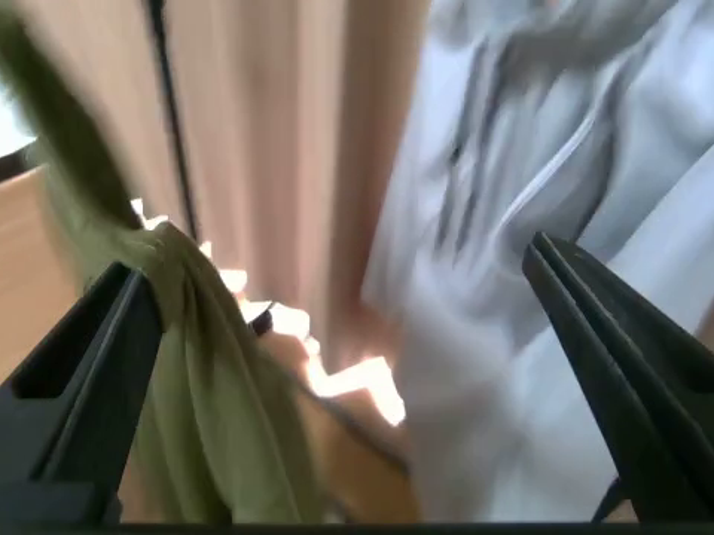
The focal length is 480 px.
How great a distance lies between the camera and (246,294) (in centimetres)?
123.0

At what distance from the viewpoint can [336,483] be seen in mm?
931

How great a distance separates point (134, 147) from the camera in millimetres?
1056

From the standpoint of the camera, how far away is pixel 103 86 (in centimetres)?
95.3

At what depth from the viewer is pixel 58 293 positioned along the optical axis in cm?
124.8

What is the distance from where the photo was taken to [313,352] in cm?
111.6
